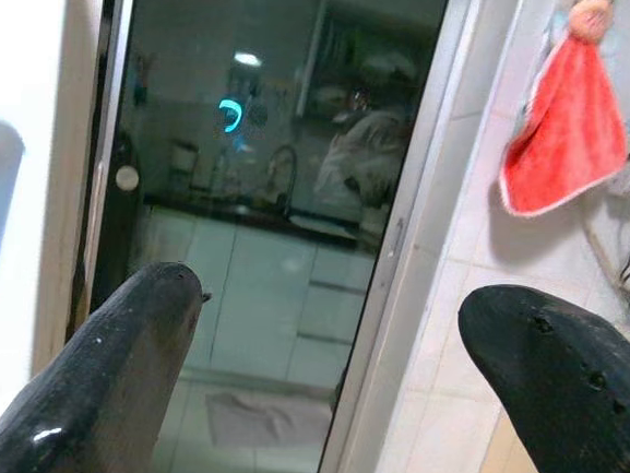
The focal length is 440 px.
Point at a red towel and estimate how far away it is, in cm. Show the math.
Position in the image: (568, 119)
Edges: (538, 214), (604, 69)
Size in pixels = sqrt((604 - 538)^2 + (214 - 69)^2) = 159 px
Real size: about 23.9 cm
Distance = focal length * real size / size in pixels = 440 * 23.9 / 159 = 66.1 cm
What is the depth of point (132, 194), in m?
0.937
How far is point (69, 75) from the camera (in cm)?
26.8
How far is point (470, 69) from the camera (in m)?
0.821
